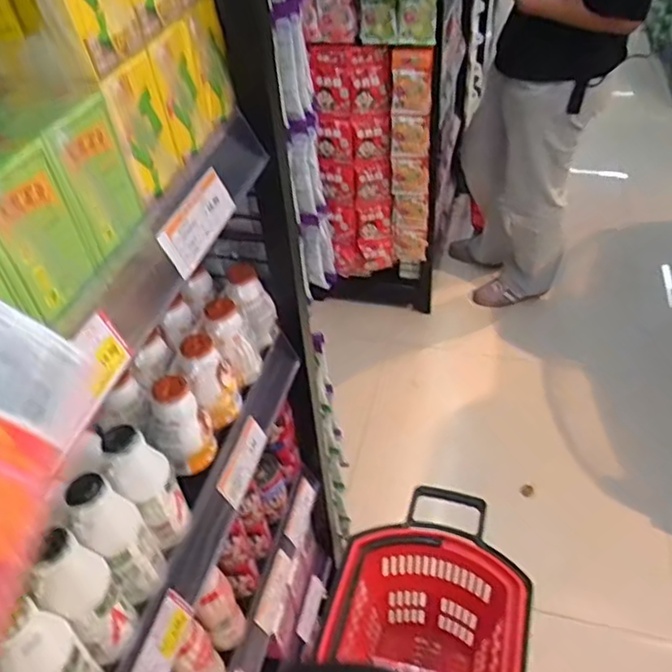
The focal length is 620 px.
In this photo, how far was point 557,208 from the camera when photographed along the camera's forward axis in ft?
5.944

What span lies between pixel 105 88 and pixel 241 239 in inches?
13.32

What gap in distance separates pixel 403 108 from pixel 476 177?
57.4 cm

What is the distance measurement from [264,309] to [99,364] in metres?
0.345

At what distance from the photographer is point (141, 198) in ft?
1.451

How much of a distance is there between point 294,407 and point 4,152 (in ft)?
1.931

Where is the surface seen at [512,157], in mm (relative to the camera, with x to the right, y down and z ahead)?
(512, -517, 1796)

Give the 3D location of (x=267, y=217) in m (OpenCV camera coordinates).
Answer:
(-0.071, -0.123, 0.645)

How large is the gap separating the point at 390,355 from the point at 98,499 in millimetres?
1790

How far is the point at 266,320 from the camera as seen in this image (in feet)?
2.383

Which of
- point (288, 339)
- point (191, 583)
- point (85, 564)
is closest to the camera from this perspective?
point (85, 564)

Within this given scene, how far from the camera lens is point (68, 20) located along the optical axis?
363mm

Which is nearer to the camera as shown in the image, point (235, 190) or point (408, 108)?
point (235, 190)

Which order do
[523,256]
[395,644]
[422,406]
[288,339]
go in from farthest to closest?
[422,406] > [523,256] > [395,644] > [288,339]

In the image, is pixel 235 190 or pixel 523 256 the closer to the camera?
pixel 235 190

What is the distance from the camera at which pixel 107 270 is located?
40.5cm

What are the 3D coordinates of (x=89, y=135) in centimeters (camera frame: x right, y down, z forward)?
(-14.9, -12.1, 37.4)

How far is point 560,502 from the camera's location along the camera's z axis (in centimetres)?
154.9

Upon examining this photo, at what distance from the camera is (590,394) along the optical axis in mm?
1703

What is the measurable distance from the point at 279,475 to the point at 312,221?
361 mm

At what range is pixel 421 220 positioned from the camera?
5.932 feet

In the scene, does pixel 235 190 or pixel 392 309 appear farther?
pixel 392 309

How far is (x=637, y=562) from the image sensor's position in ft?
4.919
